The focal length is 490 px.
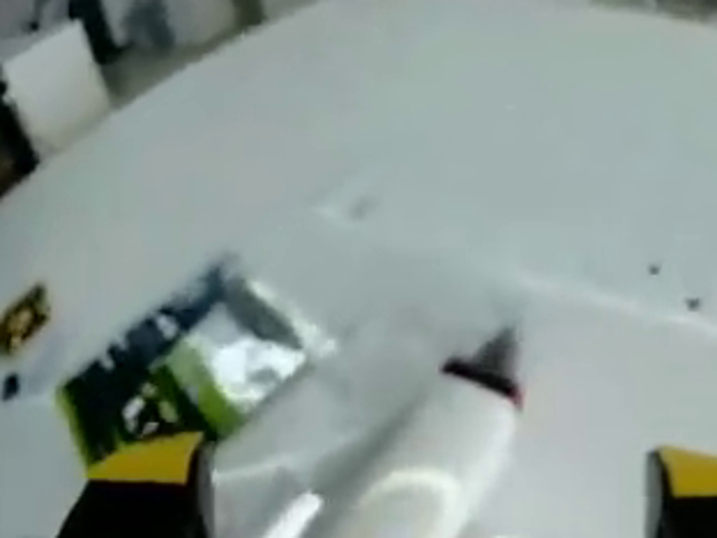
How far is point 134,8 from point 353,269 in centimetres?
421.4

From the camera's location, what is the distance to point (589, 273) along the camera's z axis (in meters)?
0.268

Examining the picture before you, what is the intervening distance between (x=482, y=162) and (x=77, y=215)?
0.397 meters

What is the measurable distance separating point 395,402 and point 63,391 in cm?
22.2

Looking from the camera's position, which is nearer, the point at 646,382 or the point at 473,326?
the point at 646,382

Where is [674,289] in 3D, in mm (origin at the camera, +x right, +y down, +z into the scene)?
(183, 16, 243)

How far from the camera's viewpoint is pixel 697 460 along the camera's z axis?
0.084m

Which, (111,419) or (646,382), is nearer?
(646,382)

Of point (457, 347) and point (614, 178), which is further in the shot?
point (614, 178)

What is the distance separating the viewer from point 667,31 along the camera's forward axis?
1.760 ft

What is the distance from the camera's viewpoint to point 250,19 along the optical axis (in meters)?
3.124

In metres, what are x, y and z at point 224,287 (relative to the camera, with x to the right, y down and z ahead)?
(-0.089, 0.013, 0.319)

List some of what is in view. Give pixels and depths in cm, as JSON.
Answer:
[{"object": "dark cap", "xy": [489, 361], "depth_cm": 20.2}]

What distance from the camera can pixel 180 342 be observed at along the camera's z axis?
0.951ft

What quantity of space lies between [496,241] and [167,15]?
3878 millimetres

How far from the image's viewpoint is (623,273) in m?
0.262

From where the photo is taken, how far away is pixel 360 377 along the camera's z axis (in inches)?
9.92

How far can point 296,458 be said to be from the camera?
225 mm
